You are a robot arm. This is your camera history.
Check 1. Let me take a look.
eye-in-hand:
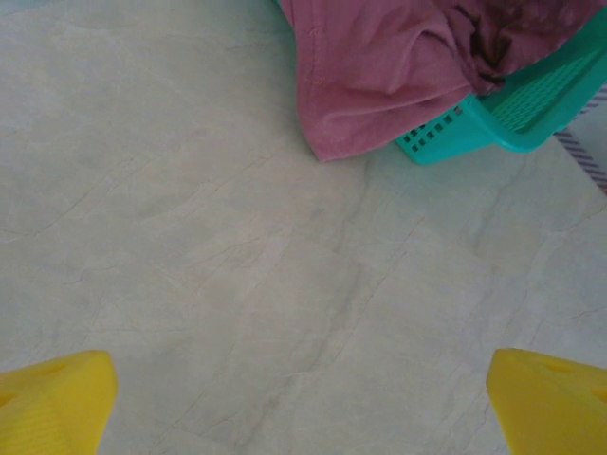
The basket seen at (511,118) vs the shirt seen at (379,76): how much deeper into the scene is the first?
Approximately 2.5 in.

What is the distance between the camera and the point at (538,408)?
It's 3.0 in away.

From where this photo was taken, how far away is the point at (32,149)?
9.7 in.

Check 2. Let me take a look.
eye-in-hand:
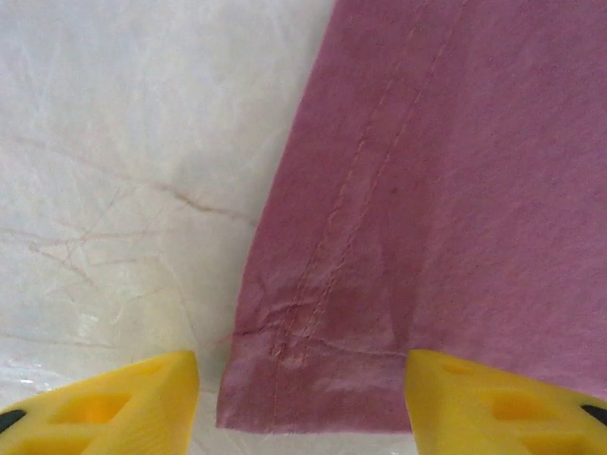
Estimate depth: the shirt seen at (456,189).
That's 3.1 in.

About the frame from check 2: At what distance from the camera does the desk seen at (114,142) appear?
I'd estimate 2.9 in.

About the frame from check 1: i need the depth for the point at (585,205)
I'd estimate 16.0 in.

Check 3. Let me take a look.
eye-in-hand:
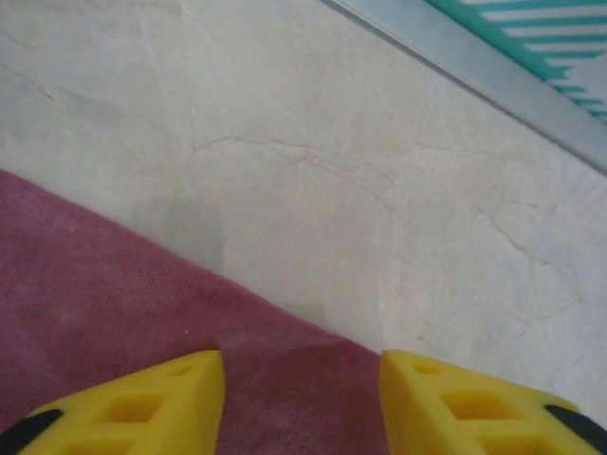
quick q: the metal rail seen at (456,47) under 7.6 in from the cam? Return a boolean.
true

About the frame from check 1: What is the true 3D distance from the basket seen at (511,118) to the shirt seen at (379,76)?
Just about 5.5 in.

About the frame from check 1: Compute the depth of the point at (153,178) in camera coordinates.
It's about 10.4 in away.

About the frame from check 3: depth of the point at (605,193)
I'd estimate 5.7 in.

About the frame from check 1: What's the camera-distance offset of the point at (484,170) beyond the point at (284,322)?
4.4 in more distance.

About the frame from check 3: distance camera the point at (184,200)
I'd estimate 3.6 in.

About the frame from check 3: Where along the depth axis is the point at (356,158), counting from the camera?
Around 4.2 in.

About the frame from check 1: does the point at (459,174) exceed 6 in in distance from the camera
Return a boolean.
true

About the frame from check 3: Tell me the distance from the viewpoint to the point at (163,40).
Estimated at 3.6 in.

